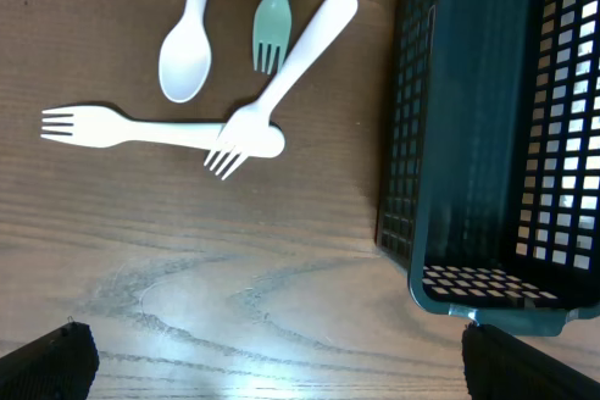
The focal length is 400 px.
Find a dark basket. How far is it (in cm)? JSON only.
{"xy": [522, 56], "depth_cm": 29.7}
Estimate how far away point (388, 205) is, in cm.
27.2
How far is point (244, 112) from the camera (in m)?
0.27
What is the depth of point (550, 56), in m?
0.28
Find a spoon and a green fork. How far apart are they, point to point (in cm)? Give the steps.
Spoon: at (187, 53), depth ≈ 25.9 cm
Green fork: at (273, 11), depth ≈ 26.8 cm
Difference in the image plane ≈ 6.5 cm
Depth difference = 26.8 - 25.9 = 0.9 cm
Distance = √(difference in the image plane² + depth difference²) = √(6.5² + 0.9²) = 6.6 cm
